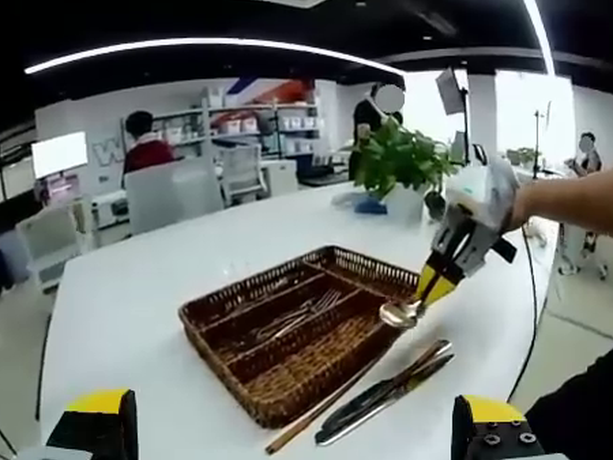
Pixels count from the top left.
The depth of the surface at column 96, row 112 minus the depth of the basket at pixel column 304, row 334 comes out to 128.2 inches.
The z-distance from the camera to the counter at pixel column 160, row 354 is 15.0 inches.
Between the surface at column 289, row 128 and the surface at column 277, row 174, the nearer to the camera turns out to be the surface at column 277, row 174.
